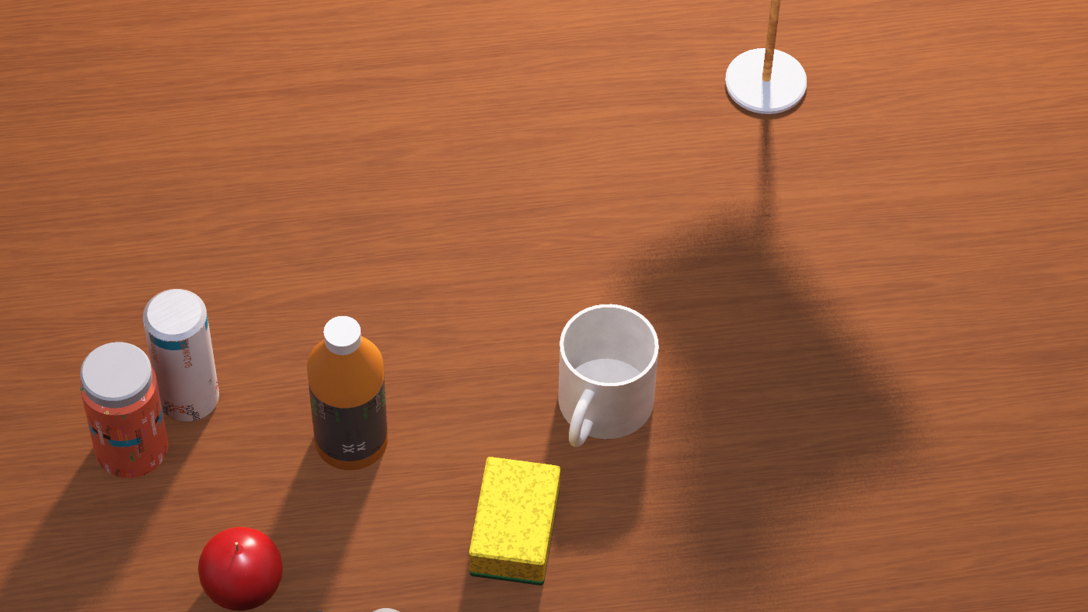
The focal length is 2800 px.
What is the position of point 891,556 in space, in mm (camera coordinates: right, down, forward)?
(294, 212, 2365)

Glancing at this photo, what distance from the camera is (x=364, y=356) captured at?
2.306m

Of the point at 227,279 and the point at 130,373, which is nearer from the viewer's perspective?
the point at 130,373

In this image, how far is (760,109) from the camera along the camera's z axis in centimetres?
262.8

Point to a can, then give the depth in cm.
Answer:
(182, 354), 234.1 cm

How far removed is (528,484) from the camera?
92.78 inches

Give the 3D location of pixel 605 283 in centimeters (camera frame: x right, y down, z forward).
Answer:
(5.6, -2.0, 252.1)

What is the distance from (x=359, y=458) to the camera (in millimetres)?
2393

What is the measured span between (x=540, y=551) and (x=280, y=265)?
0.395 meters

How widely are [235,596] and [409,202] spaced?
1.497 feet

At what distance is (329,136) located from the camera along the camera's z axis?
2613 mm

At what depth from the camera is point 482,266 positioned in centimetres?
253.0

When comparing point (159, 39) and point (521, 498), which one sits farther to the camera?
point (159, 39)

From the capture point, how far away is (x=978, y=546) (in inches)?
93.35

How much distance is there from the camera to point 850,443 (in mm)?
2428

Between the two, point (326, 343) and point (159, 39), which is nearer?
point (326, 343)

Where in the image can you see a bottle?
(347, 397)

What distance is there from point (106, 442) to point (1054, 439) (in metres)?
0.815

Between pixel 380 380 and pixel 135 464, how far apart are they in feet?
0.747
